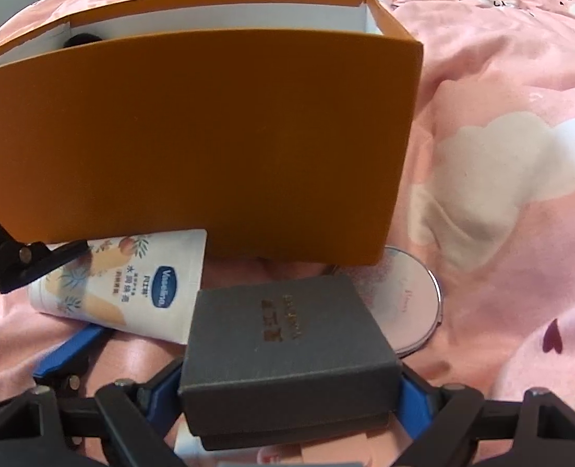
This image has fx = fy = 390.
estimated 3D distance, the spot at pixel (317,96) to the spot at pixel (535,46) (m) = 0.29
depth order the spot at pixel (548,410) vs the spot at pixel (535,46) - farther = spot at pixel (535,46)
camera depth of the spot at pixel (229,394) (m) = 0.11
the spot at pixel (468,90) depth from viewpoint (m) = 0.29
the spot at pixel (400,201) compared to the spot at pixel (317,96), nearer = spot at pixel (317,96)
